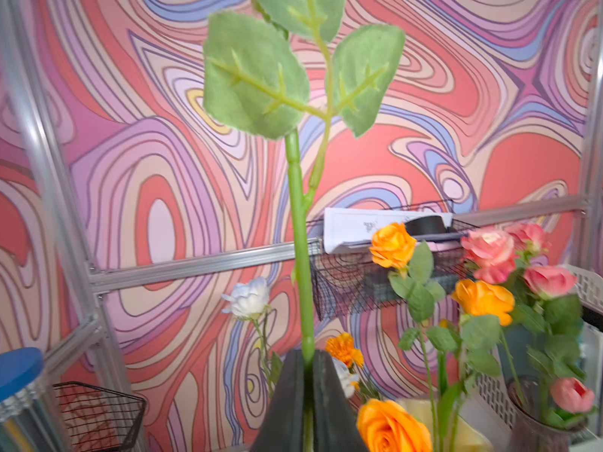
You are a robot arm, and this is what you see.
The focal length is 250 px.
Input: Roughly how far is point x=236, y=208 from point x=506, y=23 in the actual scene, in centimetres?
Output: 72.8 cm
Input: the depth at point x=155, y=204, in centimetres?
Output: 52.4 cm
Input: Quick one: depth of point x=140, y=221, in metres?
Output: 0.525 m
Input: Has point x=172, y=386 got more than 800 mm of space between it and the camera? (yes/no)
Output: no
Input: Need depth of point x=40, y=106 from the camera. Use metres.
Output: 0.440 m
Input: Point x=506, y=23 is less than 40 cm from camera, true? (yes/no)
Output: no
